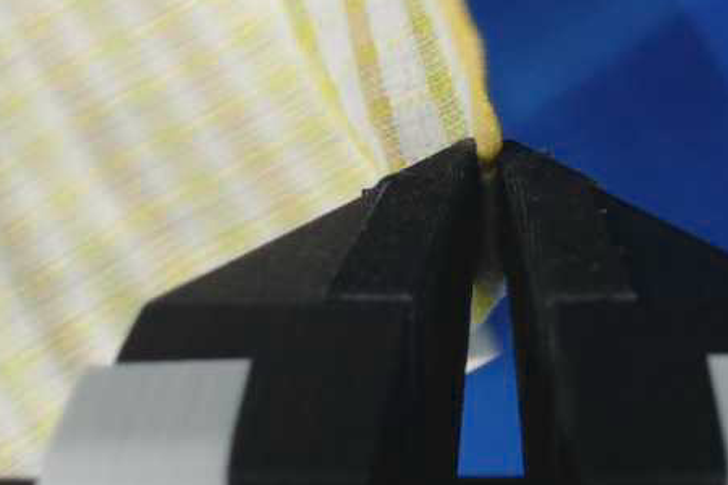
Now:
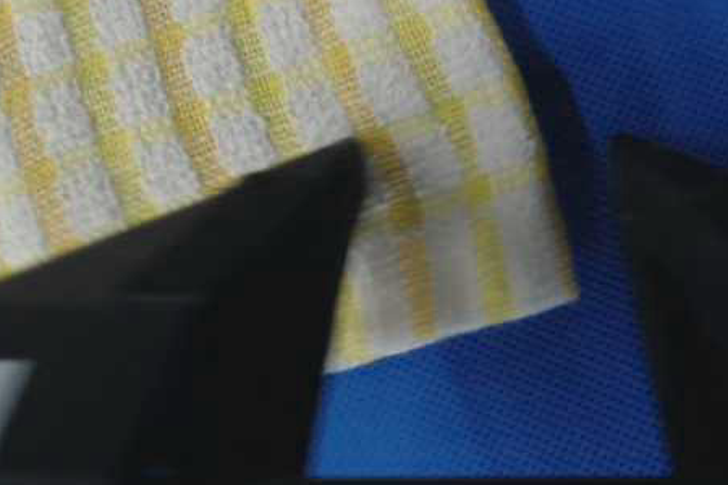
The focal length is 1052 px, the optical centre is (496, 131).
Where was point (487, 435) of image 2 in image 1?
out of view
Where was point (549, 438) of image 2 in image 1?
out of view
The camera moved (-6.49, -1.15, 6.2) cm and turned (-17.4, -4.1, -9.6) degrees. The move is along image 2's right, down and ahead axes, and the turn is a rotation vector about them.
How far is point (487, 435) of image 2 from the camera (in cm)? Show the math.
In image 1: out of view, so can't triangulate
Estimated depth ≈ 16.8 cm
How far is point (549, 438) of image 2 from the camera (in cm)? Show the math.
In image 1: out of view, so can't triangulate
Estimated depth ≈ 16.6 cm
